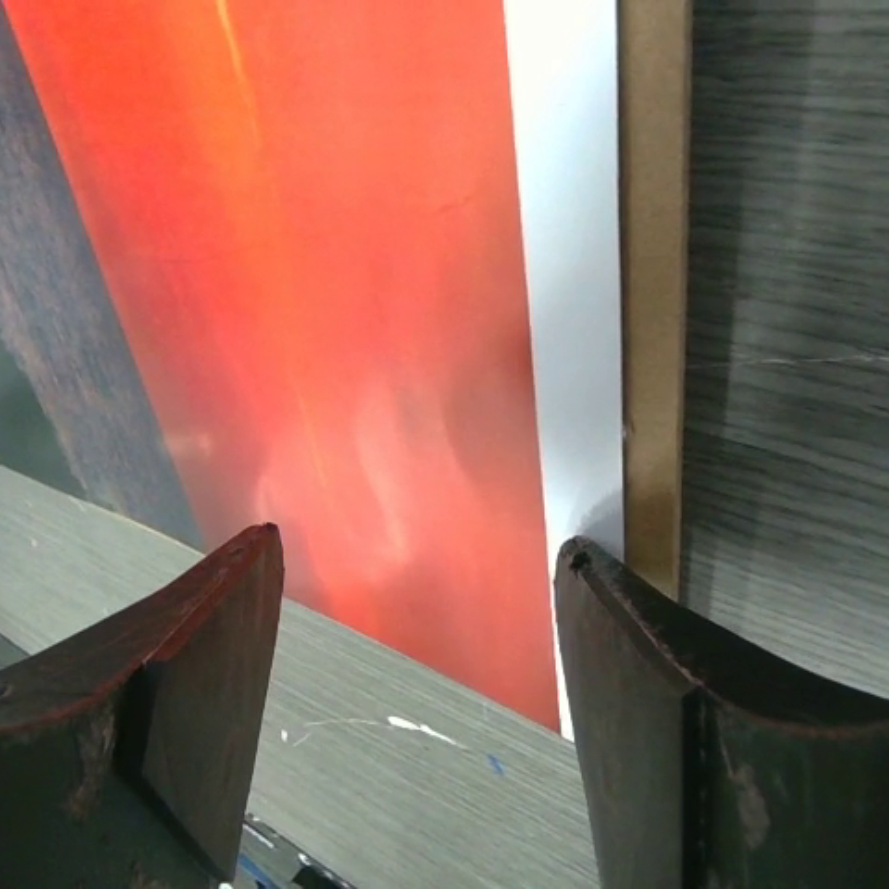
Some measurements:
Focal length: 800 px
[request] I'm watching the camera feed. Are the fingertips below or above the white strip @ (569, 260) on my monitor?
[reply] below
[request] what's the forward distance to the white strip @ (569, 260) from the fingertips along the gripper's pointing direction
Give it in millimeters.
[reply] 22 mm
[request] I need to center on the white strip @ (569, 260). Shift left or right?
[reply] right
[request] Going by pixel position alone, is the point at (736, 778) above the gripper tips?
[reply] no
